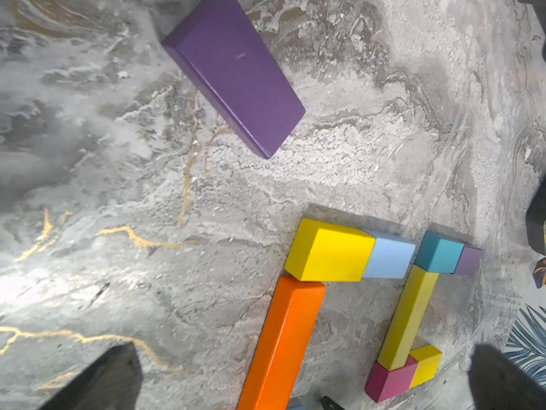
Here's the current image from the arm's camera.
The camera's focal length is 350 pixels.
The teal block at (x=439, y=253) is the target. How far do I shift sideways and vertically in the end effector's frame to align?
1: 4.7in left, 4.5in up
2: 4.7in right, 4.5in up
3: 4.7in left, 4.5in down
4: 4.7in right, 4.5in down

4

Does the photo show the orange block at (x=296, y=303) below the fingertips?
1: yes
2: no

2

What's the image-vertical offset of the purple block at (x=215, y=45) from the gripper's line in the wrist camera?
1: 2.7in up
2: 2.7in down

1

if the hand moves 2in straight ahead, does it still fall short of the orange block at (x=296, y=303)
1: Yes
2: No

1

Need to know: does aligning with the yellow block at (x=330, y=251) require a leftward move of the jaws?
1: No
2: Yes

1

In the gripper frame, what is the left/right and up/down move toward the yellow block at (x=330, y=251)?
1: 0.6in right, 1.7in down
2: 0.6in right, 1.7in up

1

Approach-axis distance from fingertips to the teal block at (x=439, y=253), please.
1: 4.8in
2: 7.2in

2

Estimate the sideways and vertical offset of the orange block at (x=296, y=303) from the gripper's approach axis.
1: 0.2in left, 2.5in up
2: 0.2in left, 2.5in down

2

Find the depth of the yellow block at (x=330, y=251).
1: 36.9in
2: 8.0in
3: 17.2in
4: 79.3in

2

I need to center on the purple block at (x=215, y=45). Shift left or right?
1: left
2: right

1

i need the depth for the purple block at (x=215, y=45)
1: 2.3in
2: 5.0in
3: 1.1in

2

